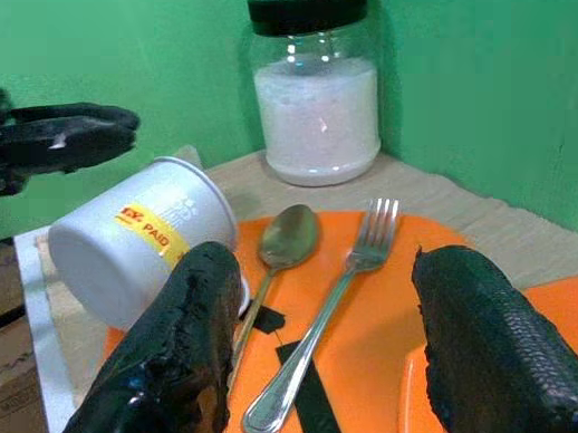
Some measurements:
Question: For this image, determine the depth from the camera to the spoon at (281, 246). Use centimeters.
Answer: 31.7

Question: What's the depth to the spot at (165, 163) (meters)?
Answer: 0.281

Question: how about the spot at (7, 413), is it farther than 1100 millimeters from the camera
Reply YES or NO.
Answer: NO

